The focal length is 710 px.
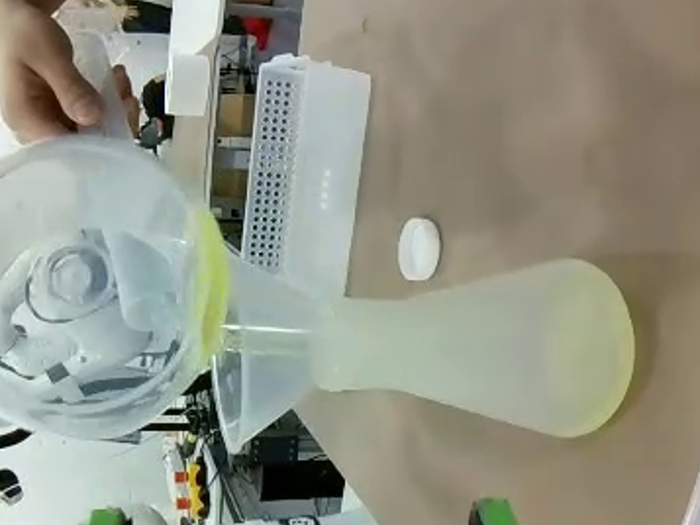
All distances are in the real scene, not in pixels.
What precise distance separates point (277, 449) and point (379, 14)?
163.1 centimetres

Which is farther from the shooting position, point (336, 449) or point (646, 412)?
point (336, 449)

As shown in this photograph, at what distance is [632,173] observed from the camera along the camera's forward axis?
1.264 ft

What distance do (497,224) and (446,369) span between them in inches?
7.78

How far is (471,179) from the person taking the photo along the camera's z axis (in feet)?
1.799

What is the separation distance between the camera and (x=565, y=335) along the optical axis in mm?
358

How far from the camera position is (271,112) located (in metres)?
0.903

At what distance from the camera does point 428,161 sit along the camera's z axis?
61.9 centimetres

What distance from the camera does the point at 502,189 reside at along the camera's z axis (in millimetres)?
509

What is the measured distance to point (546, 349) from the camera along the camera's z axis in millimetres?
355

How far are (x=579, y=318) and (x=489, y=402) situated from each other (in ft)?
0.216

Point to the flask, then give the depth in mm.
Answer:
(502,345), 349 mm

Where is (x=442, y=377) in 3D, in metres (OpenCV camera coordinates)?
(0.046, 0.056, 0.347)

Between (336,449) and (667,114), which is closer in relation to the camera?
(667,114)

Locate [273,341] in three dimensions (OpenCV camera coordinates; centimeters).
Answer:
(-3.6, 3.7, 33.1)

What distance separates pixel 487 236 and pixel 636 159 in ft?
0.532

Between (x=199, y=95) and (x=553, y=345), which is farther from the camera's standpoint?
(x=199, y=95)

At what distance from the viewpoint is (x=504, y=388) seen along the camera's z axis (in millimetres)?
355
